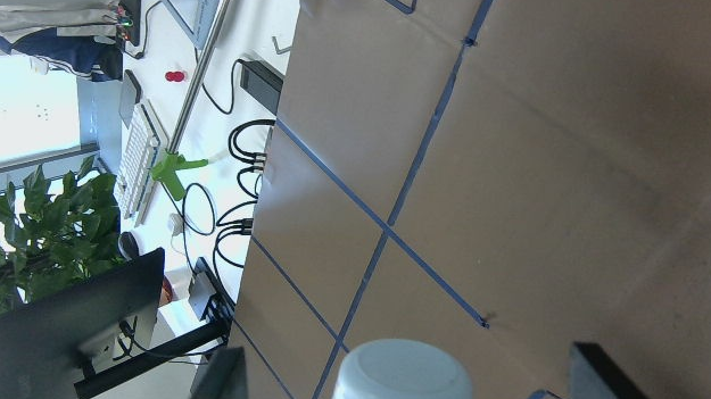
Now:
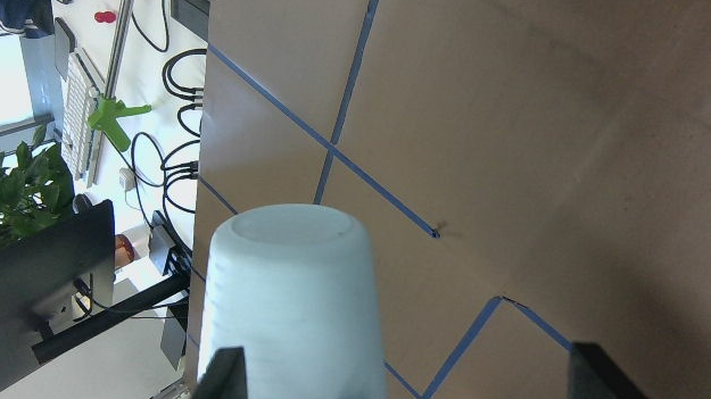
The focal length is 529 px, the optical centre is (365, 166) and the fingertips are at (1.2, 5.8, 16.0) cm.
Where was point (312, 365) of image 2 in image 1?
out of view
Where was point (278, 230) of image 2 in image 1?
[396, 375]
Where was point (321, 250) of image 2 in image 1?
out of view
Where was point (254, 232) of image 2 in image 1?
[377, 372]
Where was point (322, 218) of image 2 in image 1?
[432, 362]
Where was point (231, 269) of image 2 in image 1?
out of view
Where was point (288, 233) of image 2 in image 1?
[406, 380]
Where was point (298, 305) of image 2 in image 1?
out of view
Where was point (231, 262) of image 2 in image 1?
[358, 397]
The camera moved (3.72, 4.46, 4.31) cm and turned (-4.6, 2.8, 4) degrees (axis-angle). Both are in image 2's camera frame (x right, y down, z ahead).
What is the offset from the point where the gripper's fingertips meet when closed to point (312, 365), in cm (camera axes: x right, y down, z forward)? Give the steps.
In image 1: out of view, so can't triangulate
Depth ≈ 17.5 cm
Right of the camera = (x − centre x) × depth ÷ focal length = (312 − 365) × 17.5 ÷ 529 = -1.8 cm
Down from the camera = (y − centre y) × depth ÷ focal length = (365 − 166) × 17.5 ÷ 529 = 6.6 cm
Offset = (right, down, depth) − fingertips = (-1.8, 6.6, 17.5) − (1.2, 5.8, 16.0) = (-3.0, 0.8, 1.5) cm
Would the fingertips close on that exact spot? maybe
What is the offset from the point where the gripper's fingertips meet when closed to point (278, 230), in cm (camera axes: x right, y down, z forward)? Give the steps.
In image 1: (396, 375)
Lens distortion: small
With the camera's turn undone = (396, 375) rotated by (4.6, -2.8, -4) degrees = (382, 325)
Disparity in x = 382 − 278 = 104 px
Pixels from centre = 382 − 365 = 17 px
Depth = (focal length × move right − pixels from centre × move ahead) ÷ disparity = (529 × 3.72 − 17 × 4.31) ÷ 104 = (1967.88 − 73.27) ÷ 104 = 1894.61 ÷ 104 = 18.2 cm
Right of the camera = (x − centre x) × depth ÷ focal length = (278 − 365) × 18.2 ÷ 529 = -3.0 cm
Down from the camera = (y − centre y) × depth ÷ focal length = (230 − 166) × 18.2 ÷ 529 = 2.2 cm
Offset = (right, down, depth) − fingertips = (-3.0, 2.2, 18.2) − (1.2, 5.8, 16.0) = (-4.2, -3.6, 2.2) cm
Would the fingertips close on that exact spot? no
